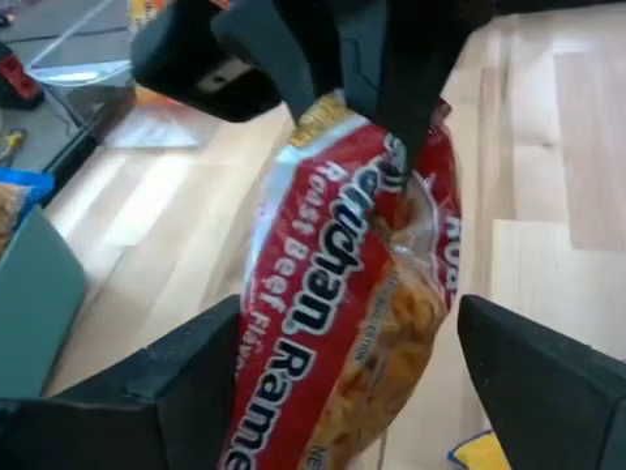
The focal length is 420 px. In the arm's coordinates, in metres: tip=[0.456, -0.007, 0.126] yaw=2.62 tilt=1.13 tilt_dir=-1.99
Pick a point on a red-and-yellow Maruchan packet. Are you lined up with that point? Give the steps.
Red-and-yellow Maruchan packet: at (352, 286)
Going straight down, the gripper lands at: (355, 312)
Error right in the image ≈ 0.002 m
Error up in the image ≈ -0.006 m (as if seen from straight overhead; perspective puts the point's pixel above the landing spot)
Image right, in the arm's axes = (cos(yaw), sin(yaw)) = (cos(2.62), sin(2.62)) = (-0.867, 0.498)
Image up, in the arm's axes = (-sin(yaw), cos(yaw)) = (-0.498, -0.867)
Move = error right · image right + error up · image up = 0.002 · (-0.867, 0.498) + (-0.006) · (-0.498, -0.867) = (0.001, 0.006) m
Goal = tip + move = (0.456, -0.007) + (0.001, 0.006) = (0.457, -0.001) m
Length of the move = √(0.001² + 0.006²) = 0.006 m
Lined up (within 0.02 m)? 0.006 < 0.02, so yes
